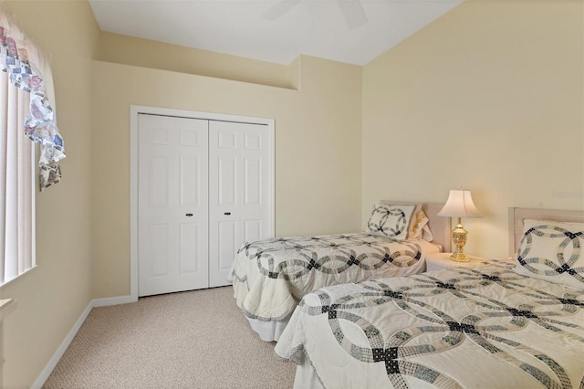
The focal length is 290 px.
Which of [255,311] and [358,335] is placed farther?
[255,311]

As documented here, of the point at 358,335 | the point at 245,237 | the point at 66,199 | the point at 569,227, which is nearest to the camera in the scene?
the point at 358,335

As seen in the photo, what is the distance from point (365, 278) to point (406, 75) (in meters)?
2.49

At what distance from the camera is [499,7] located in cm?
249

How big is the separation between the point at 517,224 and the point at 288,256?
1.88 m

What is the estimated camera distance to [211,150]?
3.54m

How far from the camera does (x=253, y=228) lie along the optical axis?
3.77 m

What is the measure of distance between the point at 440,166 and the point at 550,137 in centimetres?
97

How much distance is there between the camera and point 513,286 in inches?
66.1

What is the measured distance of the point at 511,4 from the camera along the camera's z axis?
2.41 meters

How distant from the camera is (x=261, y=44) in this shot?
3.58 meters

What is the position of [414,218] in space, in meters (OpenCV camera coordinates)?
(1.32, 0.26, 3.10)

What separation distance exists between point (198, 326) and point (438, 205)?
8.64ft

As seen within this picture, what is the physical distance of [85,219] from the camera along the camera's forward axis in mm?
2740

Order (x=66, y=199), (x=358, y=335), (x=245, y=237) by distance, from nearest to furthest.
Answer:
(x=358, y=335) → (x=66, y=199) → (x=245, y=237)

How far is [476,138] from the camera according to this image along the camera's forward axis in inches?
106

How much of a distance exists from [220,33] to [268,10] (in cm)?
88

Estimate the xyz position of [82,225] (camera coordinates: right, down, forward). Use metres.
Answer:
(-1.93, 0.28, 2.65)

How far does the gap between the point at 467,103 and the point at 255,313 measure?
2.72m

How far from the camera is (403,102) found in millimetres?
3521

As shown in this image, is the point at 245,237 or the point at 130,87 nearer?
the point at 130,87

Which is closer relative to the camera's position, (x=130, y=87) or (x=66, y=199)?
(x=66, y=199)

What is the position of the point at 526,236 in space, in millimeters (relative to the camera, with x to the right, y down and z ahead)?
(1643, 297, 2016)
